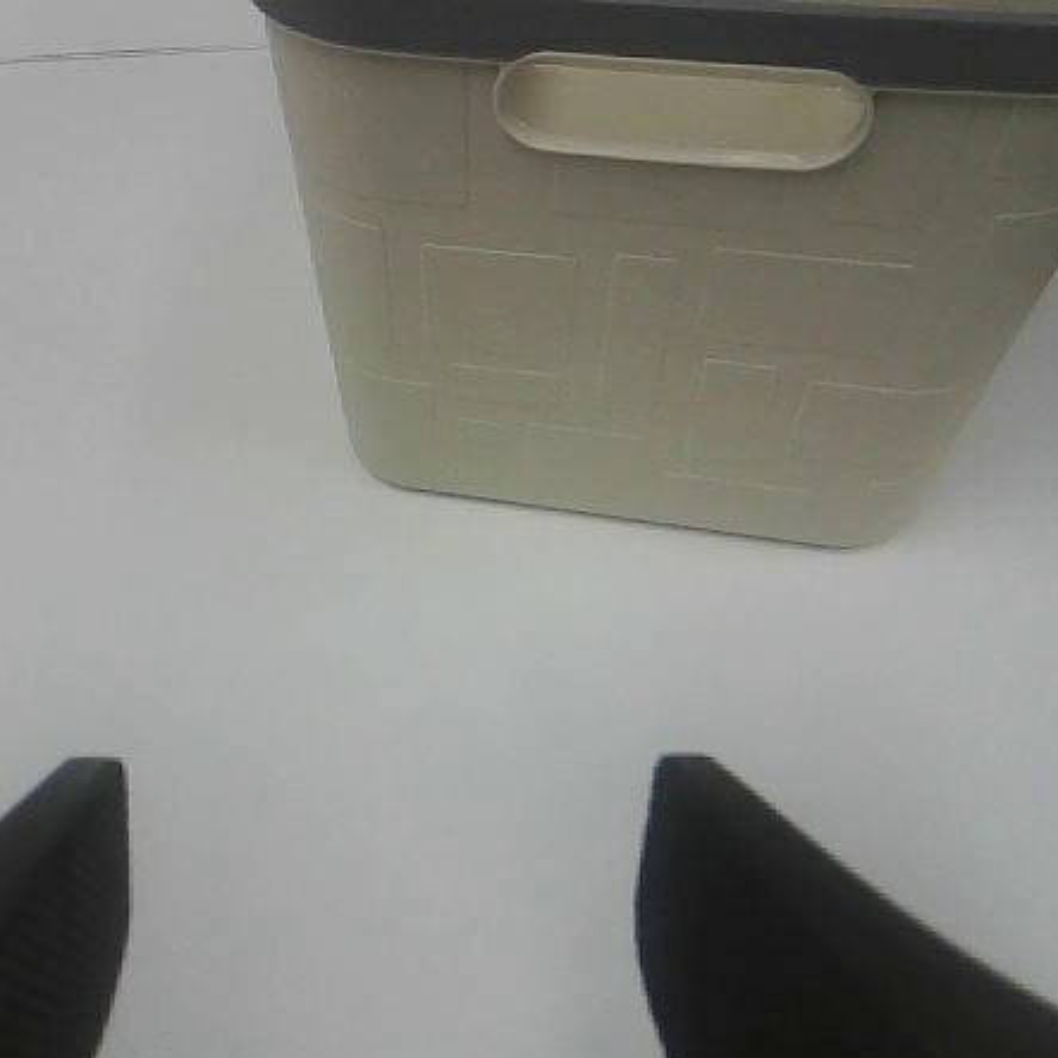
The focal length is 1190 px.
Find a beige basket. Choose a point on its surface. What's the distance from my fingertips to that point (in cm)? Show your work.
Where the fingertips would meet: pixel (384, 842), depth ≈ 12.0 cm
Beige basket: pixel (669, 287), depth ≈ 35.2 cm
Ahead = object depth − fingertip depth = 35.2 − 12.0 = 23.2 cm
Right of the fingertips ≈ 8.4 cm
Down from the fingertips ≈ -10.3 cm
Straight-line distance = √(ahead² + right² + down²) = √(23.2² + 8.4² + (-10.3)²) = 26.7 cm
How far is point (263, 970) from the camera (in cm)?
35.5
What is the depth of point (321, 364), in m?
0.52
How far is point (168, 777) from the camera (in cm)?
39.7
